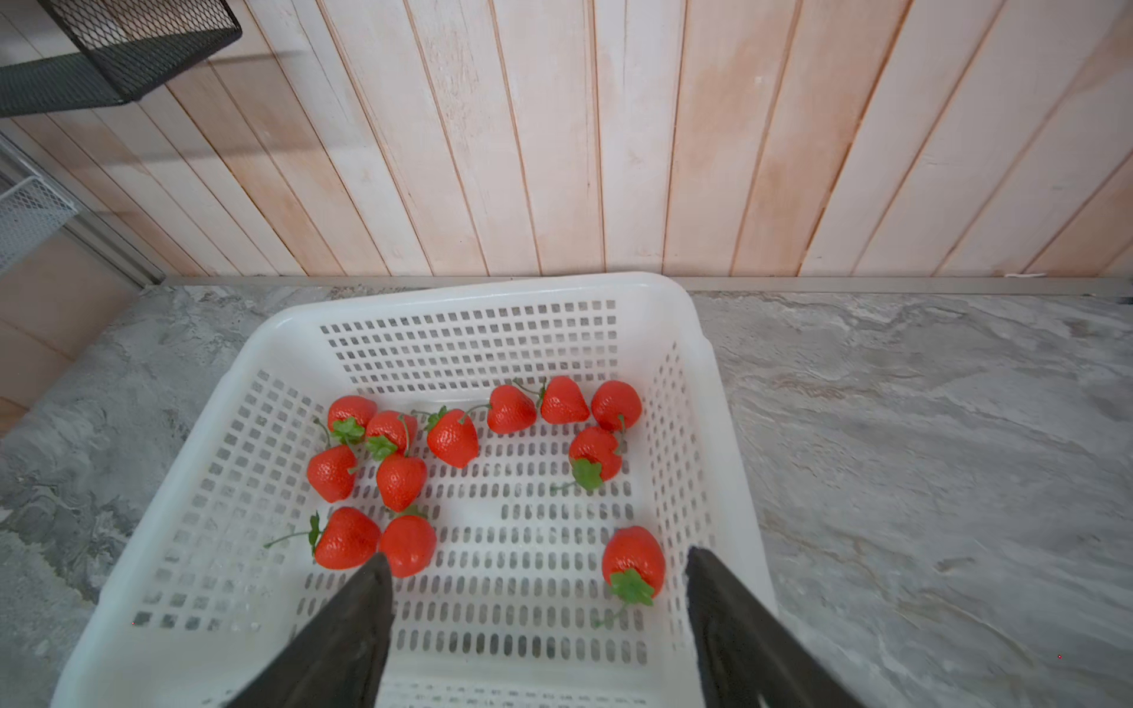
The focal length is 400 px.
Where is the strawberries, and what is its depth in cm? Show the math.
Location: (452, 438)
Endpoints: (434, 452), (471, 419)
Span in the image = √((471 - 434)² + (452 - 419)²) = 50 px
Physical span ≈ 3.9 cm
Distance from the camera = focal length · physical span / span in the image = 400 · 3.9 / 50 = 31.2 cm
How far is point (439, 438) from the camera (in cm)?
32.6
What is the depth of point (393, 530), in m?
0.285
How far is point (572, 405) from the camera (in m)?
0.324
